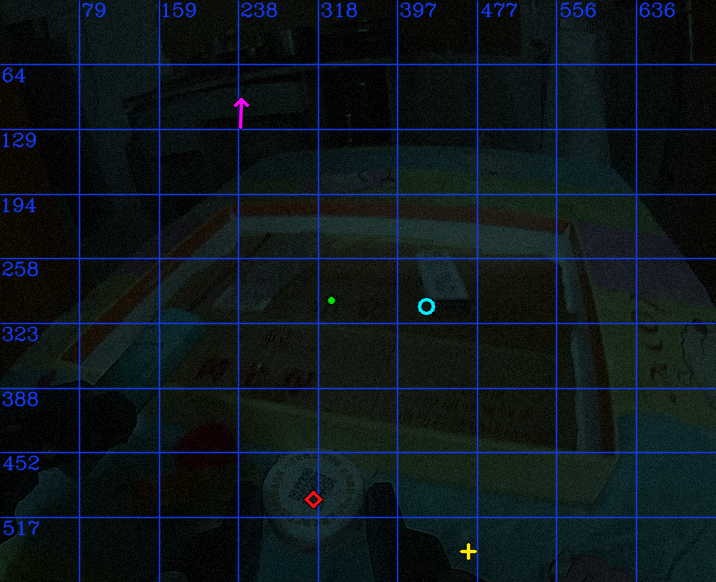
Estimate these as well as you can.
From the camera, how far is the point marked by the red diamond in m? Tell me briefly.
0.111 meters from the camera.
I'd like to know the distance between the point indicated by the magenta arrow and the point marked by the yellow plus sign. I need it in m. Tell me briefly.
Close to 1.836 meters.
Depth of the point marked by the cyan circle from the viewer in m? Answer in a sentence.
It's roughly 0.283 meters from the lens.
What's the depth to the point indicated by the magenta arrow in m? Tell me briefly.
Maybe 1.685 meters.
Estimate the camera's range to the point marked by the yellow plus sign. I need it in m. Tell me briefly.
Around 0.151 meters.
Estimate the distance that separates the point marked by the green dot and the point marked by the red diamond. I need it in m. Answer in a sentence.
My estimate is 0.192 meters.
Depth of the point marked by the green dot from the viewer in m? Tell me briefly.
Approximately 0.297 meters.
